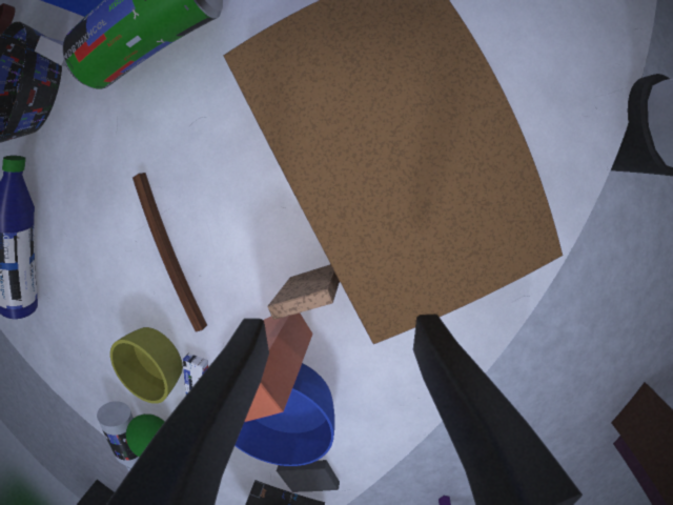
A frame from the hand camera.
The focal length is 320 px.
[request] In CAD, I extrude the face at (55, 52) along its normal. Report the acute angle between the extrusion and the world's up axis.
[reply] approximately 0 degrees
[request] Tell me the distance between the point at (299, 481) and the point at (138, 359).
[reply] approximately 21.6 cm
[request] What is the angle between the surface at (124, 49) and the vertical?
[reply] approximately 23 degrees
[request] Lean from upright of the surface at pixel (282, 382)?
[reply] approximately 0 degrees
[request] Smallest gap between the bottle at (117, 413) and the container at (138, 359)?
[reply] approximately 7.8 cm
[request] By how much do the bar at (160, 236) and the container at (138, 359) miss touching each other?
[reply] approximately 4.1 cm
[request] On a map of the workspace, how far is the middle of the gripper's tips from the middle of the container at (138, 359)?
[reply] approximately 21.9 cm
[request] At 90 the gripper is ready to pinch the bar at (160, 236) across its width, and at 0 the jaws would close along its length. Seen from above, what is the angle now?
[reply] approximately 71 degrees
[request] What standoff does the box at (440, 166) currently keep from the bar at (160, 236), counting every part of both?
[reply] approximately 11.7 cm
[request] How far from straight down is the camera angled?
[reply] approximately 16 degrees
